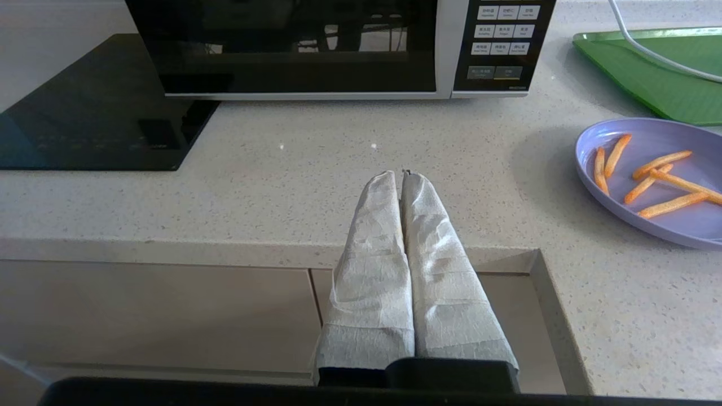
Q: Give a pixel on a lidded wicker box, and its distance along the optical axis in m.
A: I can't see the lidded wicker box here.
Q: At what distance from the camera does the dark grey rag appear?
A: I can't answer that: there isn't a dark grey rag in the photo.
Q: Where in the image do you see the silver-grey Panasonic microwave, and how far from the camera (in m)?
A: (339, 51), 0.445 metres
